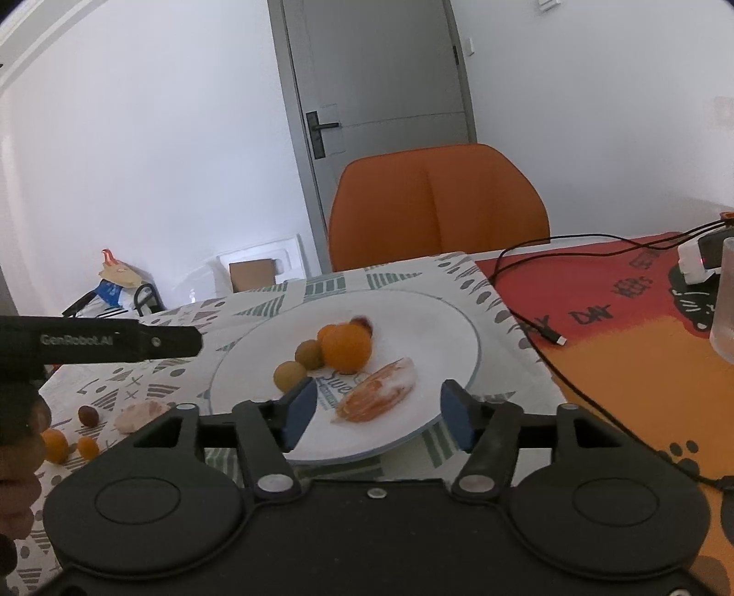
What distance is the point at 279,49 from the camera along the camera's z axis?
1.266 m

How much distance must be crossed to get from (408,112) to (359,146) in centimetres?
28.9

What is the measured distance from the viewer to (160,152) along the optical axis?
1419 millimetres

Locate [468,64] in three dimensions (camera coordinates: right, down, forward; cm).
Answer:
(43.8, -114.9, 131.5)

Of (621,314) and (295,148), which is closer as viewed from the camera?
(621,314)

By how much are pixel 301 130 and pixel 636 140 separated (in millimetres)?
1391

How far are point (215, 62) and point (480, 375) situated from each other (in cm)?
184.0

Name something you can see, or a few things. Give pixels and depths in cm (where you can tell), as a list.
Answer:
- black cable (548,333)
- dark red fruit (364,323): 30.5 cm
- orange chair (436,206): 74.6 cm
- peeled citrus segment (379,397): 22.9 cm
- white plate (436,330): 27.9 cm
- charger (697,262)

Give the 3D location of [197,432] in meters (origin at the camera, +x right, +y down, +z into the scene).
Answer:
(-0.045, 0.032, 0.072)

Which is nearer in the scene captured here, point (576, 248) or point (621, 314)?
point (621, 314)

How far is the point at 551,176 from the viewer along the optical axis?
99.5 centimetres

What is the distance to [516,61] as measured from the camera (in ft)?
3.037

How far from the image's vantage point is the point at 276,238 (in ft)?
5.512

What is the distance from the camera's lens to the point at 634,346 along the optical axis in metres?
0.248

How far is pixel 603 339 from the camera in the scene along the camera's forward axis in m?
0.269

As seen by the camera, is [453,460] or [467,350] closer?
[453,460]

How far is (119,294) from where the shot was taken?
1.491m

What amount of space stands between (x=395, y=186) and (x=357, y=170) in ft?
0.302
